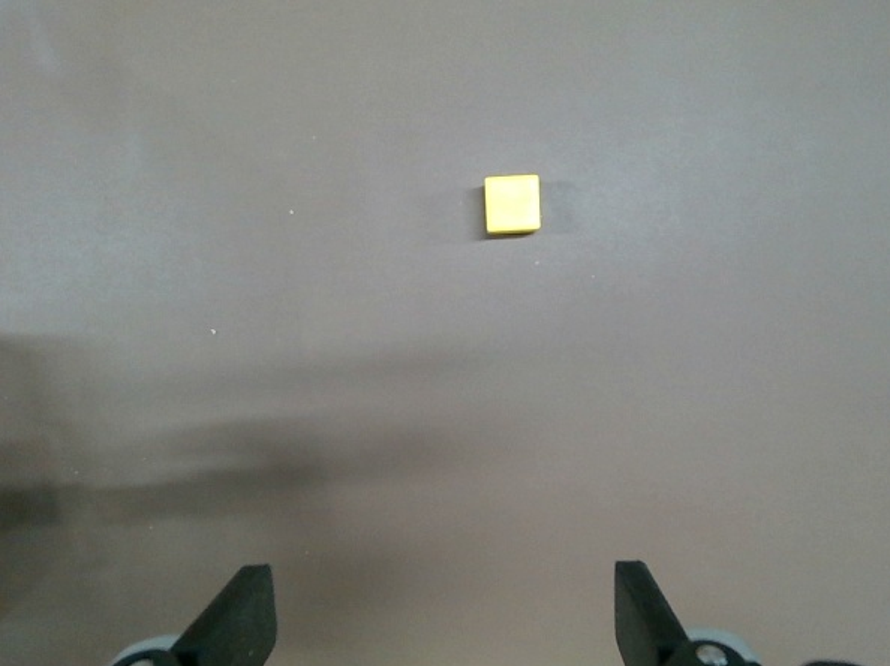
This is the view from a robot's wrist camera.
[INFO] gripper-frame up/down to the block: Up: 164 mm.
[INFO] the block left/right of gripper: Right.
